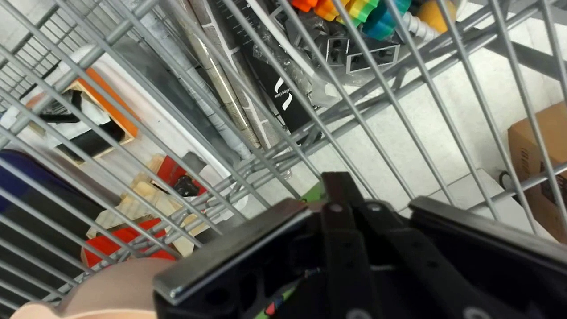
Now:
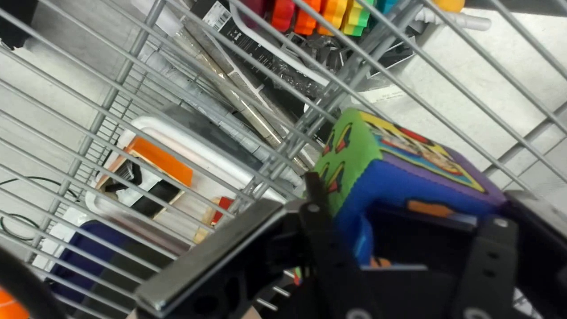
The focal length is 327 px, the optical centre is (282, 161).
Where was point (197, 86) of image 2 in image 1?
[164, 28]
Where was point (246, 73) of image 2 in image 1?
[224, 30]
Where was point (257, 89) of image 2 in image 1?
[231, 51]
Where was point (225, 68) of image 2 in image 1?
[201, 18]
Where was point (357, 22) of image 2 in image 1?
[357, 15]
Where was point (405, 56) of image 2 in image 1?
[386, 61]
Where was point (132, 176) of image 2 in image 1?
[68, 111]
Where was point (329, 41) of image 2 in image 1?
[320, 24]
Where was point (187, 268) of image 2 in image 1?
on the gripper
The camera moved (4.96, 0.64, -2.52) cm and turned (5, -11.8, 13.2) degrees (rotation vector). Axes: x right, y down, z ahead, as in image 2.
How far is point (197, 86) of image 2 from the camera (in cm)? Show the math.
Same point in image 1: (164, 28)
Lens distortion: small
Corrected for the turn = (164, 28) rotated by (-5, 11.8, -13.2) degrees = (216, 87)
Parallax in x = 216 - 197 = 19 px
Pixels from centre = 216 - 282 = -66 px
Depth = (focal length * move right - pixels from centre * move ahead) / parallax = (327 * 4.96 - (-66) * (-2.52)) / 19 = (1621.92 - 166.32) / 19 = 1455.6 / 19 = 76.6 cm
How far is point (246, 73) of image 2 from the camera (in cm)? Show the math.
Same point in image 1: (224, 30)
Lens distortion: small
Corrected for the turn = (224, 30) rotated by (-5, 11.8, -13.2) degrees = (268, 73)
Parallax in x = 268 - 246 = 22 px
Pixels from centre = 268 - 282 = -14 px
Depth = (focal length * move right - pixels from centre * move ahead) / parallax = (327 * 4.96 - (-14) * (-2.52)) / 22 = (1621.92 - 35.28) / 22 = 1586.64 / 22 = 72.1 cm
